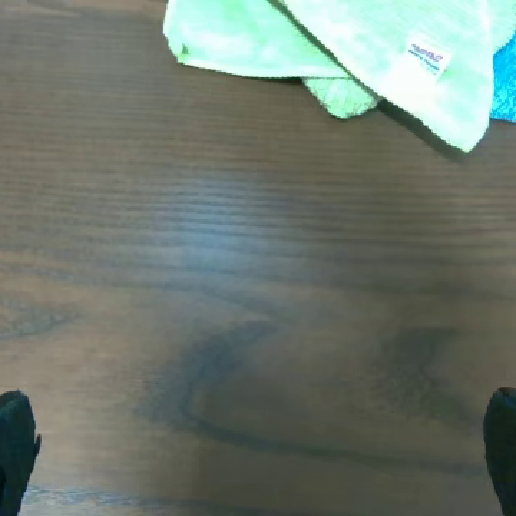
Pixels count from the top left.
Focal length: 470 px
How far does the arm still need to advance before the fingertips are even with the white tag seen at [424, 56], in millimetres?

162 millimetres.

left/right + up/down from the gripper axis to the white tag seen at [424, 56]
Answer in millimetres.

79 millimetres to the right, then 66 millimetres up.

